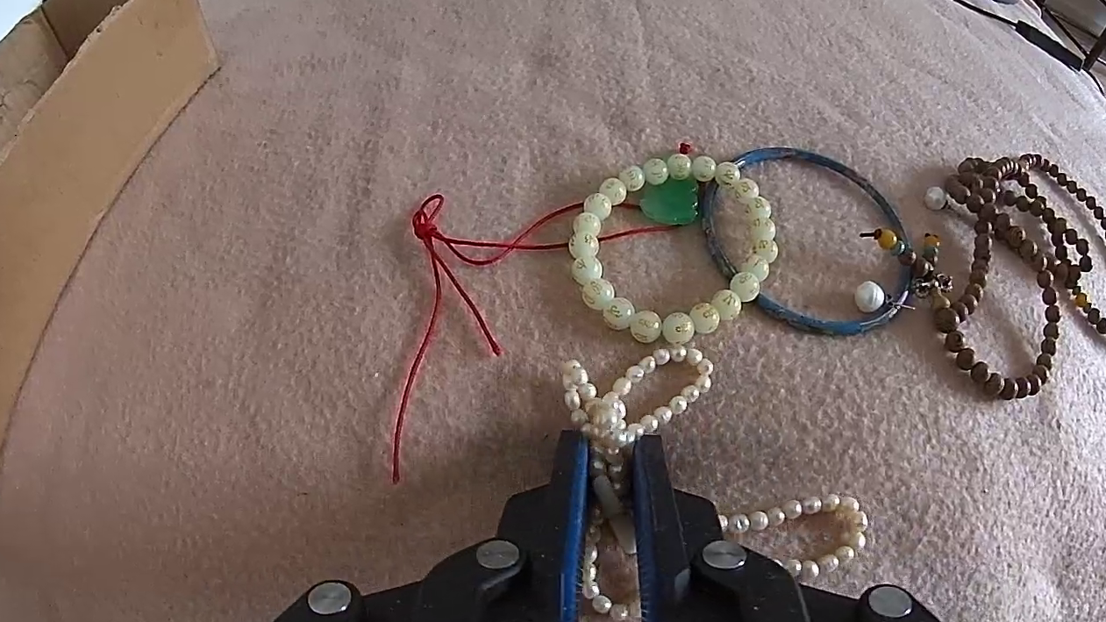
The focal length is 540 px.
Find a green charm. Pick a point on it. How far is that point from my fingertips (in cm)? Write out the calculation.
Where the fingertips would meet: pixel (605, 453), depth ≈ 13.1 cm
Green charm: pixel (670, 201), depth ≈ 15.9 cm
Ahead = object depth − fingertip depth = 15.9 − 13.1 = 2.8 cm
Right of the fingertips ≈ 1.9 cm
Down from the fingertips ≈ -6.8 cm
Total distance = √(ahead² + right² + down²) = √(2.8² + 1.9² + (-6.8)²) = 7.6 cm
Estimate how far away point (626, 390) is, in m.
0.128
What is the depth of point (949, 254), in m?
0.161
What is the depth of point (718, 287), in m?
0.147
